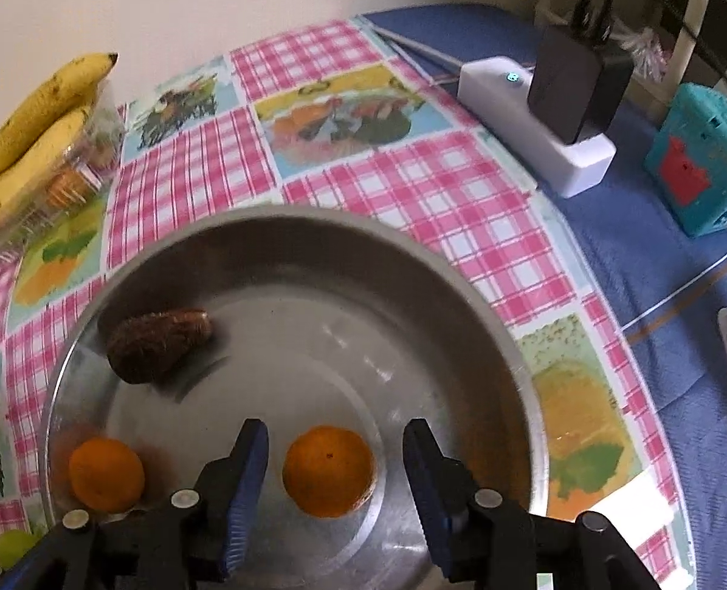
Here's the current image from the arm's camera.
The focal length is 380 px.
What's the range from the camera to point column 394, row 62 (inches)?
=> Approx. 11.0in
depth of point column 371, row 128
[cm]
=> Approx. 22.9cm
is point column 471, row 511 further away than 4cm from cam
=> Yes
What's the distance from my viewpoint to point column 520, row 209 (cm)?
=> Approx. 19.1cm
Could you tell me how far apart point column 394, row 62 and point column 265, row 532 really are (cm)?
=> Approx. 34.9cm
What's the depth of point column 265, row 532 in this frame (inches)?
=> Approx. 5.5in
